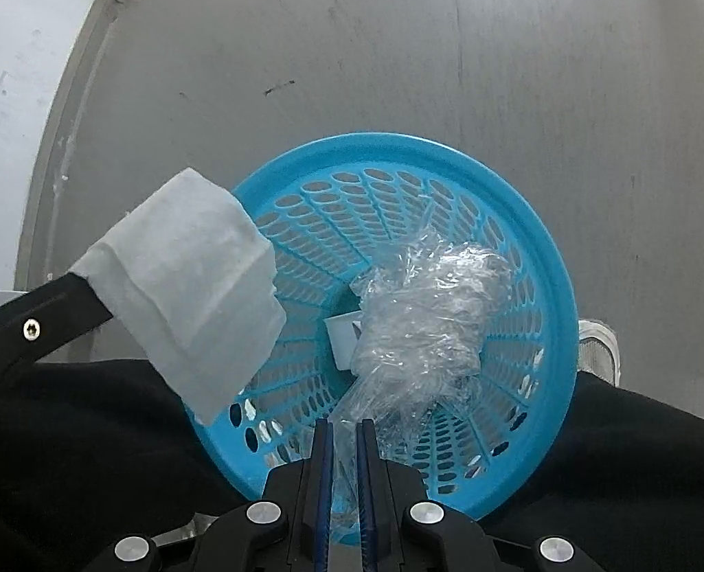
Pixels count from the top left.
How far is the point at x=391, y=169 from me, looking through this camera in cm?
28.0 cm
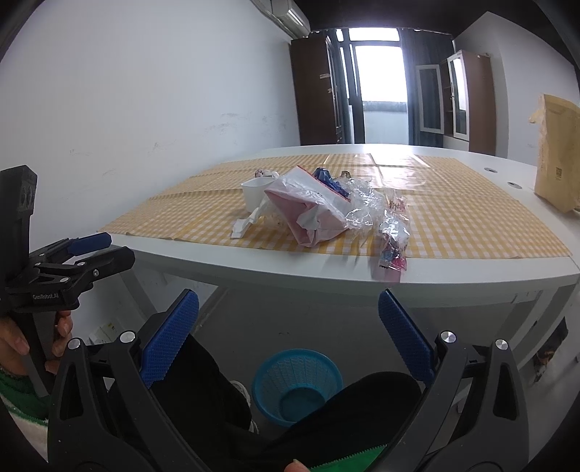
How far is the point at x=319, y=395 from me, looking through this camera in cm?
69.7 cm
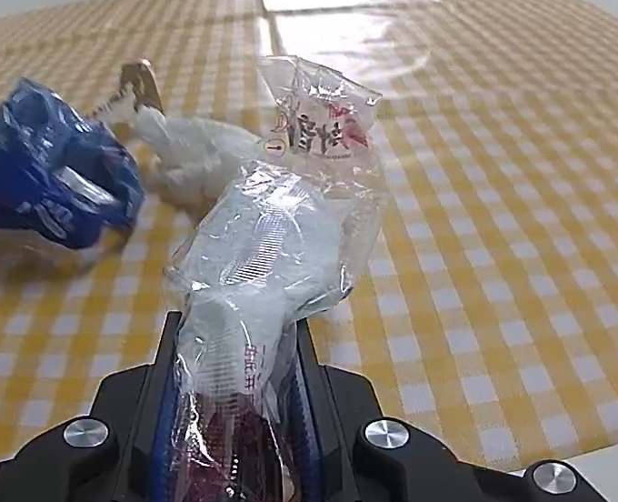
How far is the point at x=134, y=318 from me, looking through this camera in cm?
21.0 cm
